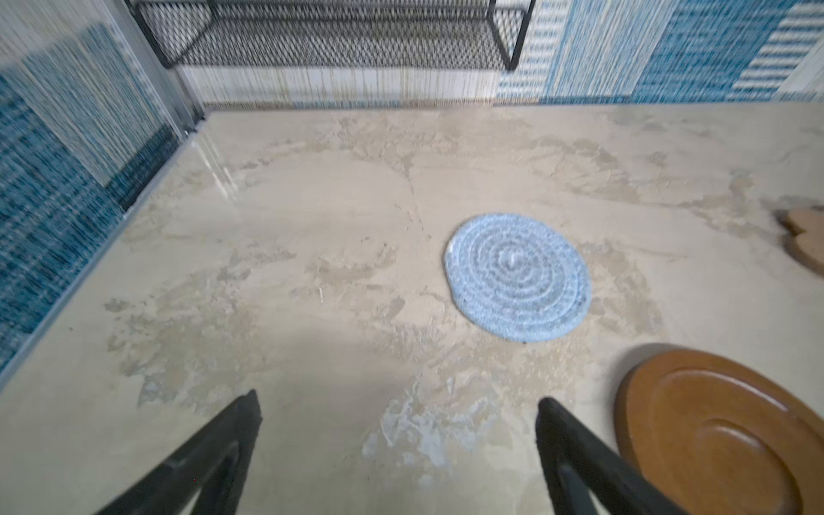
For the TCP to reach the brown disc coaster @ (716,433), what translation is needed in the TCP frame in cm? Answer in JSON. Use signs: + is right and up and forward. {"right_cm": 17.1, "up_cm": -6.2, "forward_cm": 3.2}
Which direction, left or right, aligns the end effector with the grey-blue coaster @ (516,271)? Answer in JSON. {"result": "right"}
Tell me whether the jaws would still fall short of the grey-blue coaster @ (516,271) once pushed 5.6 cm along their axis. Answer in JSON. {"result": true}
